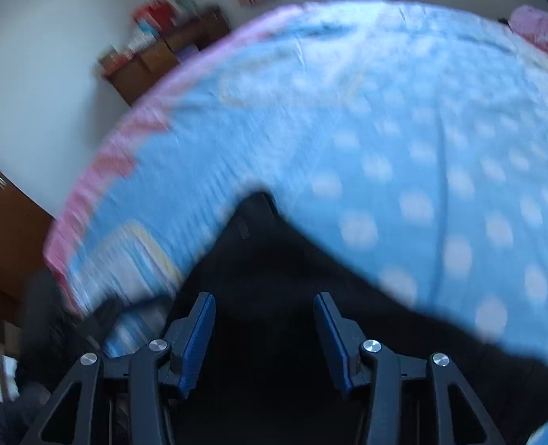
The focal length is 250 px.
How much farther than the point at column 385, row 293 is the point at column 118, row 95 from the camera? In inches, please. Roughly is fine.
Answer:
59 in.
Which of the two, the point at column 283, row 157 or the point at column 358, row 238, is further from the camera?
Answer:
The point at column 283, row 157.
Quick check: how far is the point at column 172, row 360 from the point at column 191, row 162? In inches, please. Roughly is fine.
Answer:
12 in.
What's the camera's distance to the point at column 172, row 360? In inches, please. Roughly is fine.
Answer:
3 in.
How long would a straight line from the point at column 118, row 95 to the point at column 385, row 293 be? In inches, please. Roughly is fine.
Answer:
95 in.
How far does the camera sit from the point at column 191, row 162? In inches, please. Roughly is fine.
Answer:
13 in.
